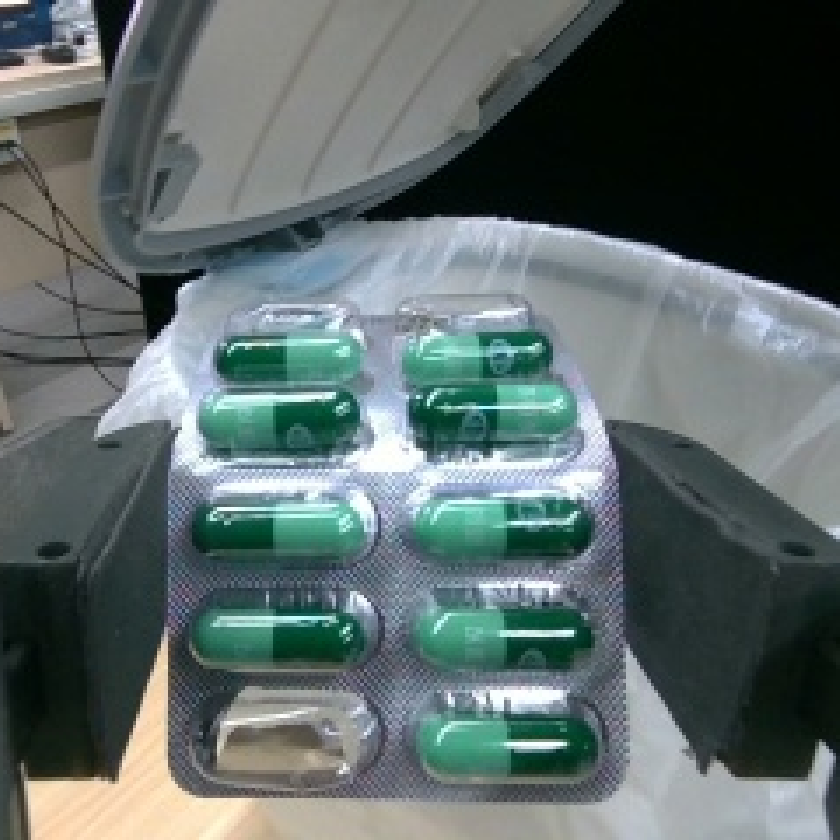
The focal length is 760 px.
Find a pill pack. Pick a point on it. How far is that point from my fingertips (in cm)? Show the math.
Where the fingertips would meet: pixel (390, 470), depth ≈ 11.4 cm
Pill pack: pixel (393, 572), depth ≈ 9.1 cm
Forward = object depth - fingertip depth = 9.1 - 11.4 = -2.3 cm
Right of the fingertips ≈ -0.1 cm
Down from the fingertips ≈ 1.1 cm
Total distance = √(forward² + right² + down²) = √((-2.3)² + (-0.1)² + 1.1²) = 2.6 cm
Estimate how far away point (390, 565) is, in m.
0.09
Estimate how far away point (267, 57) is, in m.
0.19
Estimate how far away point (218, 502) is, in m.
0.09
